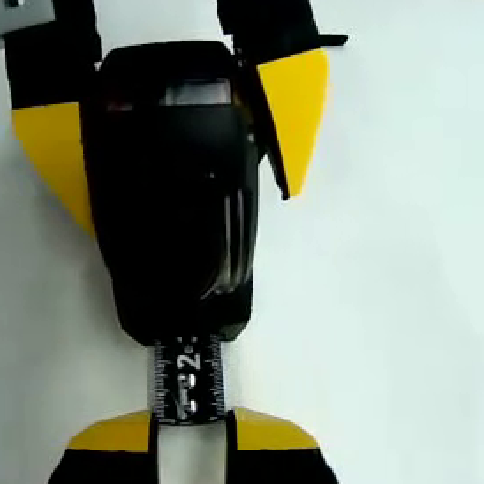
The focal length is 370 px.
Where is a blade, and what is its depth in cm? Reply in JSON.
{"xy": [189, 380], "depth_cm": 11.6}
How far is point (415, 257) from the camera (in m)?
0.151
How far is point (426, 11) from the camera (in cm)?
28.2
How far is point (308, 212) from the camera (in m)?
0.163
